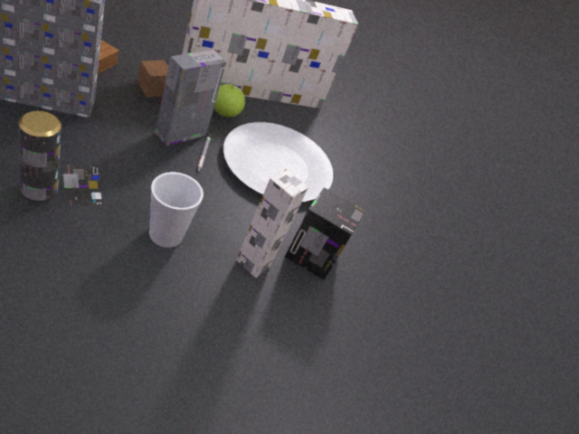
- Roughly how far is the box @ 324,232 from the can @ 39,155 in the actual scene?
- I'd say 42.1 centimetres.
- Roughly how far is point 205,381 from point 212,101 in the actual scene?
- I'd say 50.3 centimetres.
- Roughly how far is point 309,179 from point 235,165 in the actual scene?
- I'd say 14.7 centimetres.
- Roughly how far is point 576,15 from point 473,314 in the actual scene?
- I'd say 193.4 centimetres.
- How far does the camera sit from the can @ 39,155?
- The camera is 78.0 centimetres from the can @ 39,155.
